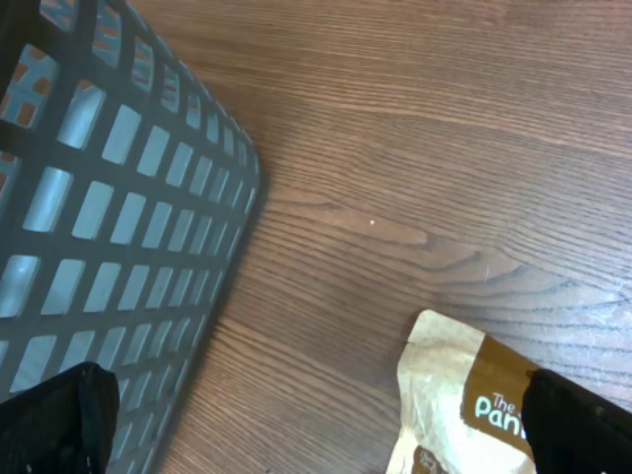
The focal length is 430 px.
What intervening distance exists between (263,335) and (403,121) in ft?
0.68

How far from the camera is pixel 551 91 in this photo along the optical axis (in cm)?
30.8

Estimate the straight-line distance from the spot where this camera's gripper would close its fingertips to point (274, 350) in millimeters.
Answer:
264

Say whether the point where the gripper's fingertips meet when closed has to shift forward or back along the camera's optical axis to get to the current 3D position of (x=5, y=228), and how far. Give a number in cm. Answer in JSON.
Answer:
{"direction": "forward", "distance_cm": 5.6}

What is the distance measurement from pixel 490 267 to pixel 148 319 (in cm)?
23.1

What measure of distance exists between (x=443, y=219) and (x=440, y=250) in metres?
0.02

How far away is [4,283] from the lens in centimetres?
15.8

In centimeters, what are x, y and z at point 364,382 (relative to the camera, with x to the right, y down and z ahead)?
(3.6, 11.0, 32.2)

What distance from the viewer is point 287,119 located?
377 mm

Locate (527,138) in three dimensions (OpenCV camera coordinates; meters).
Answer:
(0.153, -0.071, 0.309)

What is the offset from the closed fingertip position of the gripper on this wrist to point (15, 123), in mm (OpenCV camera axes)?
(-100, -72, 47)

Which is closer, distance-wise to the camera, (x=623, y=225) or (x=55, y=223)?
(x=55, y=223)

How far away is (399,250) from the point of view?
327 mm

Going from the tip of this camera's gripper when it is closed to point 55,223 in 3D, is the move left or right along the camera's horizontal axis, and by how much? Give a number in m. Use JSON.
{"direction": "left", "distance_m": 0.104}

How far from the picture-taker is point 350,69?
1.197 feet

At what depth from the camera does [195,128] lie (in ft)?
0.77

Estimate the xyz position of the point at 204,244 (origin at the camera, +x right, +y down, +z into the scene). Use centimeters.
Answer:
(-7.4, 0.5, 28.6)

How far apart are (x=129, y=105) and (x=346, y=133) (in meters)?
0.20

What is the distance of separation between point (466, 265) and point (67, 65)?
0.27 metres

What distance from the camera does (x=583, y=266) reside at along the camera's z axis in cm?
28.4

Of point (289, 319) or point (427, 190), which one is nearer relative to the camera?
point (427, 190)

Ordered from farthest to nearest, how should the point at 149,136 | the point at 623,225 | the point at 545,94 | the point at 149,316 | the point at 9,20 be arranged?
1. the point at 545,94
2. the point at 623,225
3. the point at 149,316
4. the point at 149,136
5. the point at 9,20

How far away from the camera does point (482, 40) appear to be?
331 mm

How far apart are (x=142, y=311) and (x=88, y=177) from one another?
9.7cm

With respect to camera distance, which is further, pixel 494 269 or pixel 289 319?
pixel 289 319

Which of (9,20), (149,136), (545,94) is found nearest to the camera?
(9,20)

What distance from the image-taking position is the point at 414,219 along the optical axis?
327 mm
